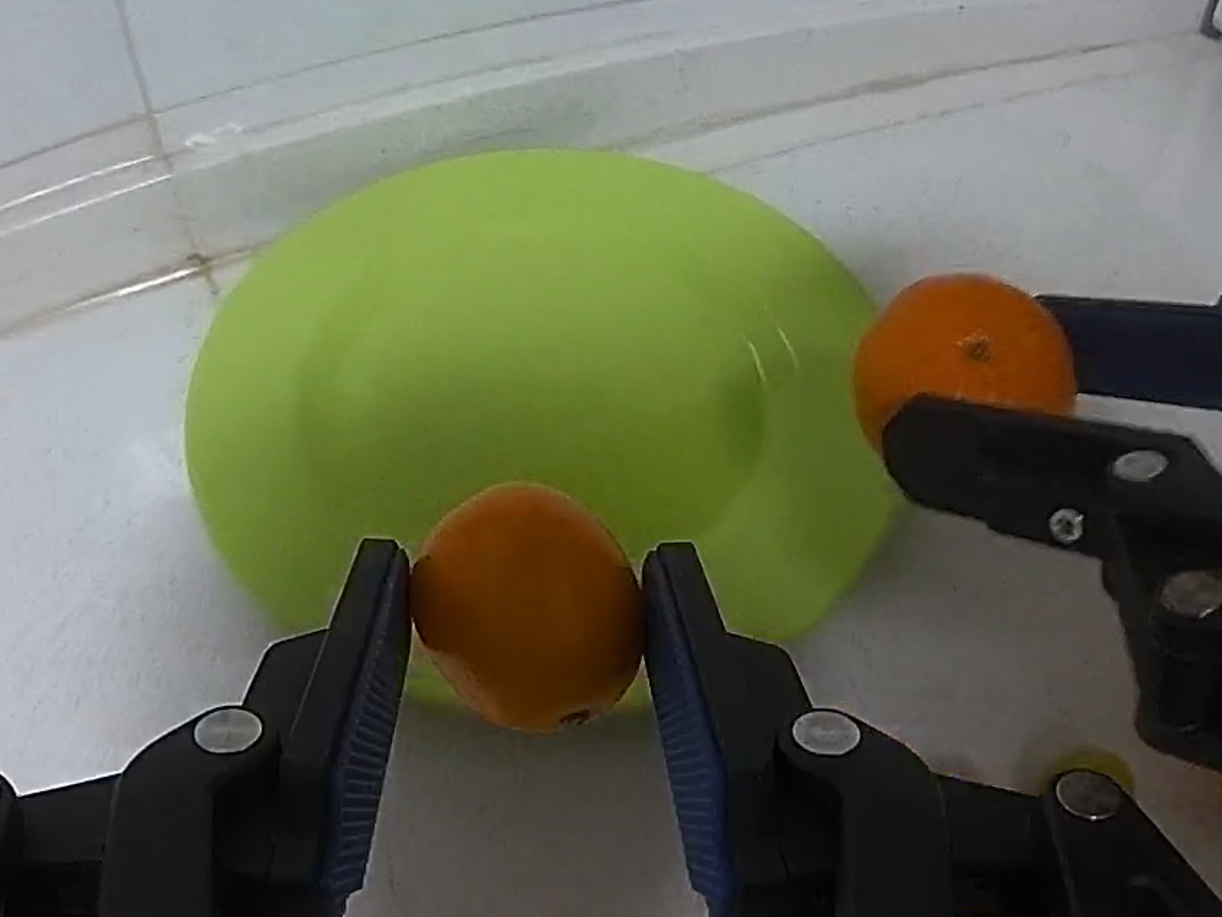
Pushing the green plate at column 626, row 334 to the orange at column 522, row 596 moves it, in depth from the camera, closer
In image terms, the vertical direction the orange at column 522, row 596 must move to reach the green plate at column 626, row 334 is up.
